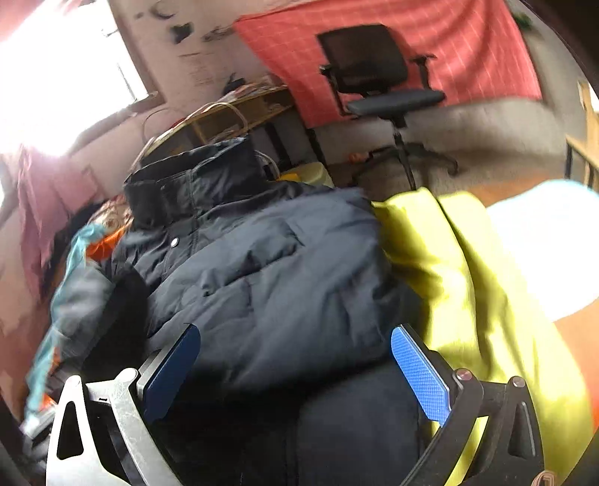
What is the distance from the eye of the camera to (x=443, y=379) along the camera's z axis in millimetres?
61

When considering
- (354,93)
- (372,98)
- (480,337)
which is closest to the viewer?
(480,337)

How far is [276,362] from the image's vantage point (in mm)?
139

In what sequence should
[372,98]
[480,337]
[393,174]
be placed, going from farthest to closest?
1. [393,174]
2. [372,98]
3. [480,337]

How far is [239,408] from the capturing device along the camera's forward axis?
0.463 ft

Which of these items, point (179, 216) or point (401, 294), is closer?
point (401, 294)

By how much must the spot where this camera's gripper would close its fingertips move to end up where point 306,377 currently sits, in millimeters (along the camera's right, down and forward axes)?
(6, 39, 5)

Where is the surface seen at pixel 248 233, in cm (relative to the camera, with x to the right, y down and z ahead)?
(-5.1, -2.9, 24.7)

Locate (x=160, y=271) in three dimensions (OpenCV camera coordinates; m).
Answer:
(-0.212, 0.019, 0.315)

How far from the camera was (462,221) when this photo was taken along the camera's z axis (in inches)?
8.62

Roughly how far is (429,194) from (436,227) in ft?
0.29

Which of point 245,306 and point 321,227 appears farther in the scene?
point 321,227

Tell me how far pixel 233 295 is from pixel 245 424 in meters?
0.10

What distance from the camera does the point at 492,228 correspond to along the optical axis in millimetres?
189

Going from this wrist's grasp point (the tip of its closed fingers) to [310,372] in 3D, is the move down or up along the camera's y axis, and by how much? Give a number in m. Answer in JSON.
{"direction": "down", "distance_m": 0.035}

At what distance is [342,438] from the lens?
10.3 cm

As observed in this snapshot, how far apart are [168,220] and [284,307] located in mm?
295

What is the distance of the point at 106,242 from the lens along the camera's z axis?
0.44 meters

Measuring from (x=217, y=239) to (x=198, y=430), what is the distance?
230 mm

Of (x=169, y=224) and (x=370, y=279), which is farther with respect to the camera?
(x=169, y=224)

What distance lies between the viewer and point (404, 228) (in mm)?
245

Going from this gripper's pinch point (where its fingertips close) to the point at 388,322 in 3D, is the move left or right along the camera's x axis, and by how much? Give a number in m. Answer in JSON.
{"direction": "right", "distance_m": 0.060}

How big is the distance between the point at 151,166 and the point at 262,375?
0.40m

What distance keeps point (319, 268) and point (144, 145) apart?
109.2 cm

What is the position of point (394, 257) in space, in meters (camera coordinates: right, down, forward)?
(0.101, -0.002, 0.219)

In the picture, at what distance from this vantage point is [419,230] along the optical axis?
229 millimetres

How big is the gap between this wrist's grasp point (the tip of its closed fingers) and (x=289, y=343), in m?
0.02
